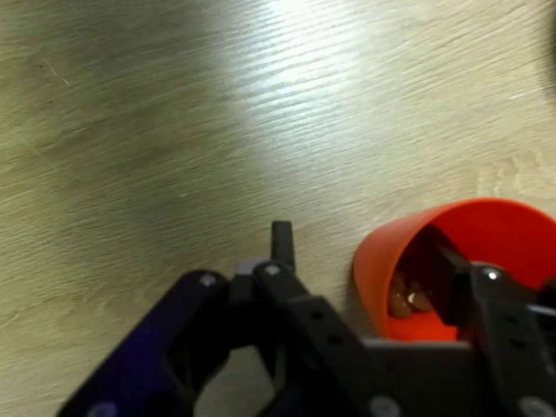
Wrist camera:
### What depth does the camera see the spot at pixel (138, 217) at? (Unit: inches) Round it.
11 inches

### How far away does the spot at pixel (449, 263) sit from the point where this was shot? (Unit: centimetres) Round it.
14 centimetres

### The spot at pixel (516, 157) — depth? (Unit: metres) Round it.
0.30 metres

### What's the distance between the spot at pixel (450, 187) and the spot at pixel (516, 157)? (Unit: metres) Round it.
0.05 metres

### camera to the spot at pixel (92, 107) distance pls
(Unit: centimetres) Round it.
29 centimetres

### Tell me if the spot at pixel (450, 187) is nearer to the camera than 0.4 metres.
yes

